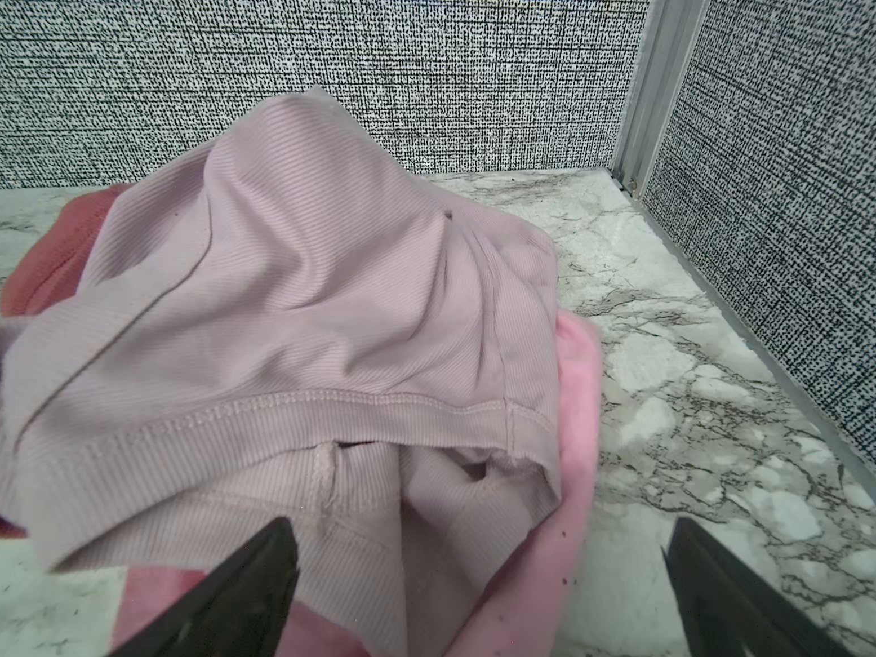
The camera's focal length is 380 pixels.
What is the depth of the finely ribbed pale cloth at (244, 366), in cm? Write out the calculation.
Physical size ≈ 19.7 cm
Edge pixels: (86, 265), (519, 542)
Size in pixels = √((519 − 86)² + (542 − 265)²) = 514 px
Depth = focal length × physical size ÷ size in pixels = 380 × 19.7 ÷ 514 = 14.6 cm
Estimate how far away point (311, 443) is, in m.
0.137
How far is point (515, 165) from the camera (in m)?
0.455
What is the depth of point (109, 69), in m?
0.335
